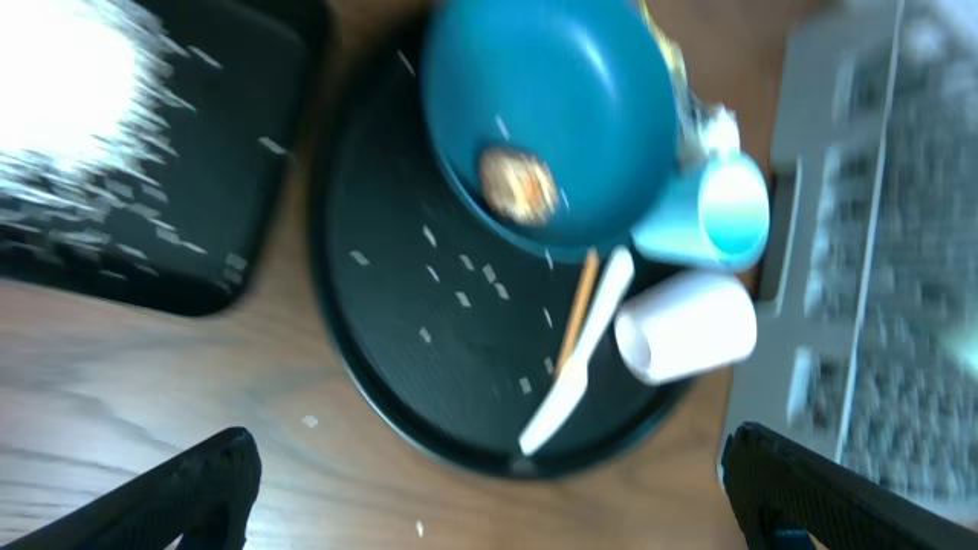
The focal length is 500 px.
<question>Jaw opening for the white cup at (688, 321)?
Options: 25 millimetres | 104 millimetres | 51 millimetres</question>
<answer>104 millimetres</answer>
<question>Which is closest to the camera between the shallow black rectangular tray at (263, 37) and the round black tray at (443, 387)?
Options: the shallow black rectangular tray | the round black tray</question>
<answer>the shallow black rectangular tray</answer>
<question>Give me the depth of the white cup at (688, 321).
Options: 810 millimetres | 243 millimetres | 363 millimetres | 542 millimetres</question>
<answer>363 millimetres</answer>
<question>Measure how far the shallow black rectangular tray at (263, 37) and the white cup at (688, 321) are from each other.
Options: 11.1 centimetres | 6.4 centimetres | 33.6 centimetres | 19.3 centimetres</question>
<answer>33.6 centimetres</answer>
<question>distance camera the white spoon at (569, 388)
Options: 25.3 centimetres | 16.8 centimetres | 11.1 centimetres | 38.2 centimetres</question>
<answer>38.2 centimetres</answer>
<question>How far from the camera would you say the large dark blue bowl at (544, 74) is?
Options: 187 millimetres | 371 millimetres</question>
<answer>371 millimetres</answer>
